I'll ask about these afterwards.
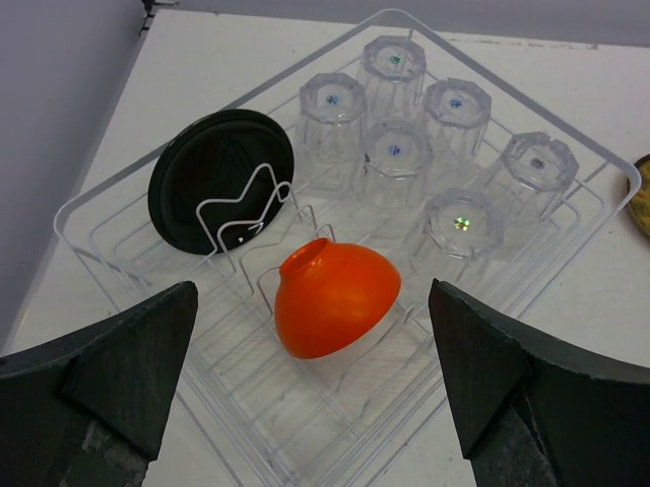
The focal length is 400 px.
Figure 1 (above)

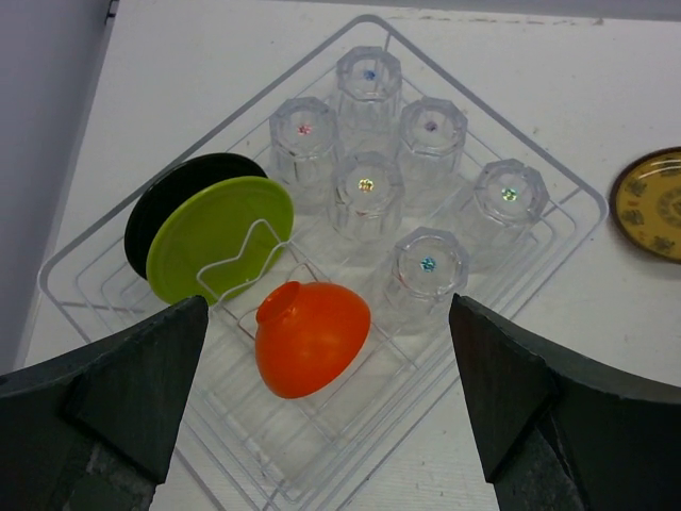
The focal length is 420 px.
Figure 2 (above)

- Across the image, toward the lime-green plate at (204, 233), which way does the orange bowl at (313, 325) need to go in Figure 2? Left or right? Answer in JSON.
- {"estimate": "left"}
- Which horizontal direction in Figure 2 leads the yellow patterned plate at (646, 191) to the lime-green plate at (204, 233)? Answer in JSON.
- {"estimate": "left"}
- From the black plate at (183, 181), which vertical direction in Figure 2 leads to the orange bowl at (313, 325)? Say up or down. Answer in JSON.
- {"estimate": "down"}
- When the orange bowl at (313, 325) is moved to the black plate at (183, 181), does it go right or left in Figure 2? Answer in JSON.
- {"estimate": "left"}
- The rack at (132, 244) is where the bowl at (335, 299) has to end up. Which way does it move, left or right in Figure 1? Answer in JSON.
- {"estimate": "left"}
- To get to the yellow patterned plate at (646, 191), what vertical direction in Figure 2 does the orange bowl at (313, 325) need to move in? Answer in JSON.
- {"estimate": "up"}
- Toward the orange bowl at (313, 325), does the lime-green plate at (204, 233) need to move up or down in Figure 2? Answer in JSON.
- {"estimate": "down"}
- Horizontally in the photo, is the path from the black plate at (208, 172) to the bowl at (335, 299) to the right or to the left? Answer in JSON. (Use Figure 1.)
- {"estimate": "right"}
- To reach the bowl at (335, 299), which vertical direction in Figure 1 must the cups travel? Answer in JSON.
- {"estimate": "down"}
